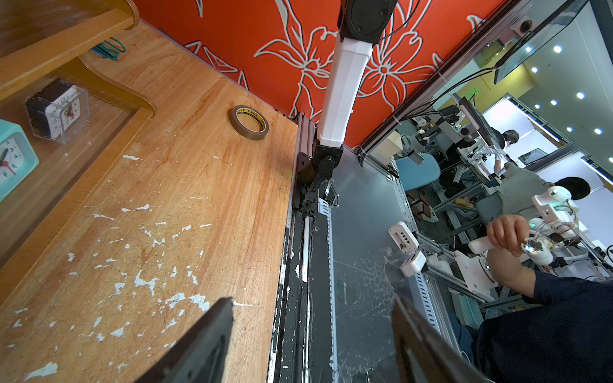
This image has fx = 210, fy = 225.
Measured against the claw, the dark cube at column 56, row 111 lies left.
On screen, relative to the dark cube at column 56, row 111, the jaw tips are lower.
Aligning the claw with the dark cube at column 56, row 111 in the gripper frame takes 30 centimetres left and 5 centimetres up.
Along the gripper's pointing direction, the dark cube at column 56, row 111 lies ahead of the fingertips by 20 centimetres.
